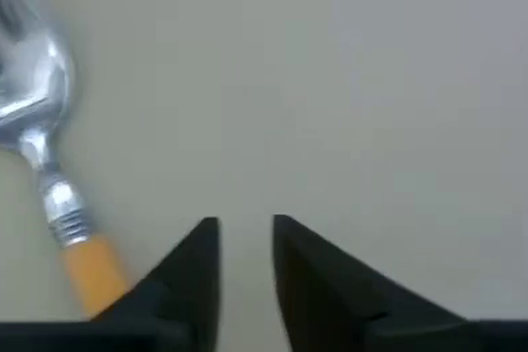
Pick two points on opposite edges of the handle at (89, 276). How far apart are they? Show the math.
True size ≈ 1.6 cm
Edges: (73, 284), (119, 263)
Size in the image = √((119 − 73)² + (284 − 263)²) = 51 px
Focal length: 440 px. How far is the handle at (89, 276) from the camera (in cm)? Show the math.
Distance = focal length × true size / size in the image = 440 × 1.6 / 51 = 13.8 cm
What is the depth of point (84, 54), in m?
0.159
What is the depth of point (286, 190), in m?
0.156
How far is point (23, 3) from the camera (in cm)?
15.6
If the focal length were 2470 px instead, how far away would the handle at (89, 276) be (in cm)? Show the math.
Distance = focal length × true size / size in the image = 2470 × 1.6 / 51 = 77.5 cm
